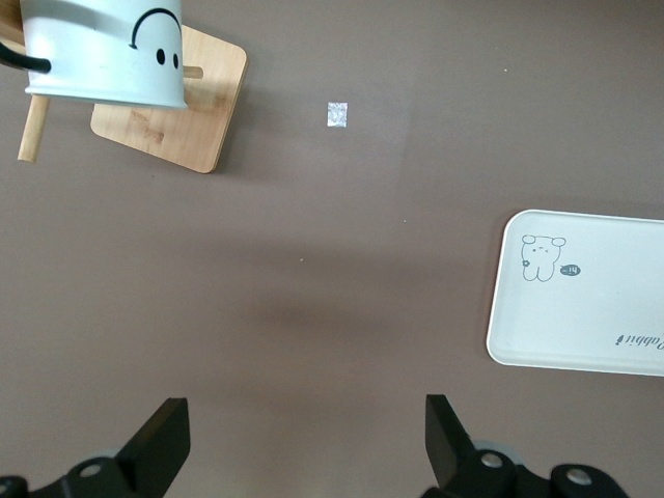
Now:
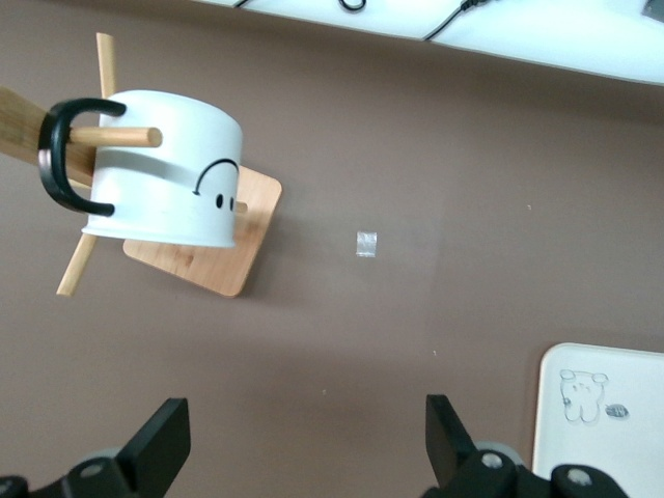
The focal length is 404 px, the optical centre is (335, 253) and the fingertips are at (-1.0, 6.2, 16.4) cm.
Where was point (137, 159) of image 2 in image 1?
[62, 6]
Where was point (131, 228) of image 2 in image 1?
[71, 85]
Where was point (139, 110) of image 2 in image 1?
out of view
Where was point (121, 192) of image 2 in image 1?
[55, 46]
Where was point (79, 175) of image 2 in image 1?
[11, 32]
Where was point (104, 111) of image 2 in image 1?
out of view
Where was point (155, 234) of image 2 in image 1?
[96, 91]
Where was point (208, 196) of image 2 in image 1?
[146, 50]
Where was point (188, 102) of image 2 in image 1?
out of view
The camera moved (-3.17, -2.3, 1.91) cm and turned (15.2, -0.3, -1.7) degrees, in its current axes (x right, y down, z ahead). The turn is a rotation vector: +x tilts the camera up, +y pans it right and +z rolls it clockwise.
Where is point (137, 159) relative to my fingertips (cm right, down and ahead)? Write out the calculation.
In image 1: (62, 6)
Lens distortion: small
Corrected for the turn = (62, 6) rotated by (-15.2, 0.3, 1.7) degrees = (101, 129)
Parallax in x = 101 − 137 = -36 px
Pixels from centre = 101 − 335 = -234 px
Depth = (focal length × move right − pixels from centre × move ahead) / parallax = (404 × (-3.17) − (-234) × 1.91) / (-36) = (-1280.68 − (-446.94)) / (-36) = -833.74 / (-36) = 23.2 cm
Right of the camera = (x − centre x) × depth / focal length = (137 − 335) × 23.2 / 404 = -11.4 cm
Down from the camera = (y − centre y) × depth / focal length = (159 − 253) × 23.2 / 404 = -5.4 cm
From the fingertips = (right, down, depth) − fingertips = (-11.4, -5.4, 23.2) − (-1.0, 6.2, 16.4) = (-10.4, -11.6, 6.8) cm
Between the fingers? no
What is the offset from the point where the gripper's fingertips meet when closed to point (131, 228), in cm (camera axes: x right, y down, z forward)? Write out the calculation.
In image 1: (71, 85)
Lens distortion: small
Corrected for the turn = (71, 85) rotated by (-15.2, 0.3, 1.7) degrees = (96, 194)
Parallax in x = 96 − 131 = -35 px
Pixels from centre = 96 − 335 = -239 px
Depth = (focal length × move right − pixels from centre × move ahead) / parallax = (404 × (-3.17) − (-239) × 1.91) / (-35) = (-1280.68 − (-456.49)) / (-35) = -824.19 / (-35) = 23.5 cm
Right of the camera = (x − centre x) × depth / focal length = (131 − 335) × 23.5 / 404 = -11.9 cm
Down from the camera = (y − centre y) × depth / focal length = (228 − 253) × 23.5 / 404 = -1.5 cm
From the fingertips = (right, down, depth) − fingertips = (-11.9, -1.5, 23.5) − (-1.0, 6.2, 16.4) = (-10.9, -7.7, 7.1) cm
Between the fingers? no
